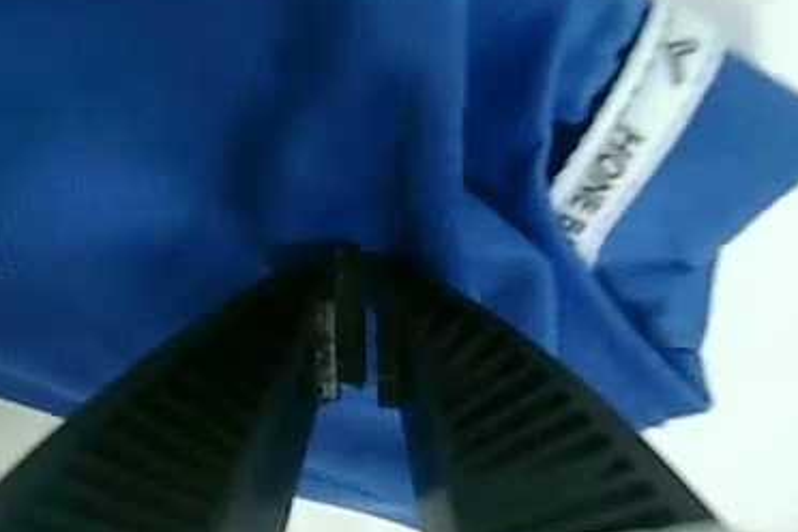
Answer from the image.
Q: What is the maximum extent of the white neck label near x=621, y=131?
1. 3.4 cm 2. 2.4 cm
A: 1
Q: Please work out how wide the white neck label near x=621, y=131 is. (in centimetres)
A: 1.1 cm
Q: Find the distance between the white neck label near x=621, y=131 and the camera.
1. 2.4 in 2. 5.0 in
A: 2
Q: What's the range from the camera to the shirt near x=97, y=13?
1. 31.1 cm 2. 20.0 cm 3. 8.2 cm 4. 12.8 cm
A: 4
